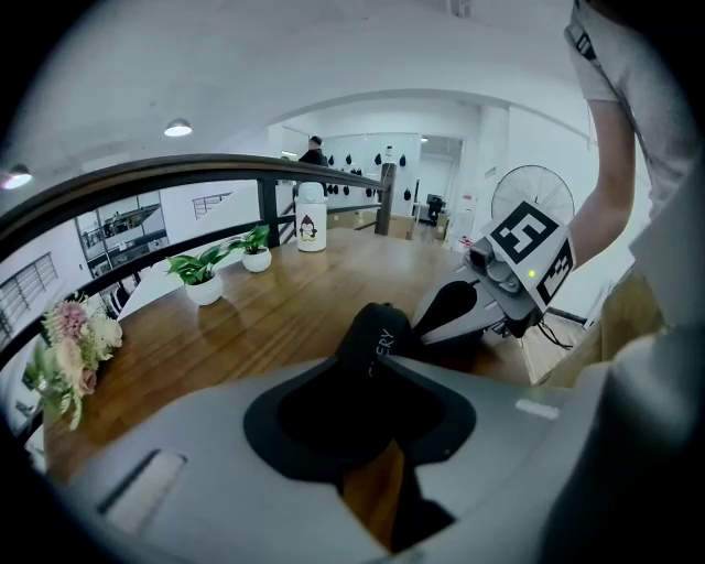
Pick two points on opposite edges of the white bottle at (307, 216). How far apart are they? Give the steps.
True size ≈ 7.7 cm
Endpoints: (296, 216), (326, 216)
Size in pixels = 326 − 296 = 30 px
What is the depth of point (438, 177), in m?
3.945
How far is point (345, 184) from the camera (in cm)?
96.9
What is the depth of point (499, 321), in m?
0.127
